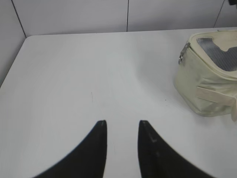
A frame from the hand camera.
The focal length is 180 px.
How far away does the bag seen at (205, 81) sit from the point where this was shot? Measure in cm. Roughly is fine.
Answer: 38 cm
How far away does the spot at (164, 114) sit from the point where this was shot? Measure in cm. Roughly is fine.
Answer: 44 cm
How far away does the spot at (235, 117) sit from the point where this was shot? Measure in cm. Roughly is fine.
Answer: 39 cm
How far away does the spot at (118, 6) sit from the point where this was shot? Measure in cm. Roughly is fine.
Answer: 67 cm
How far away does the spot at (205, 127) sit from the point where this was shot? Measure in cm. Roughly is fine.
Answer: 42 cm
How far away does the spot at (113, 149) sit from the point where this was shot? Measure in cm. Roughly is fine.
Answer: 38 cm
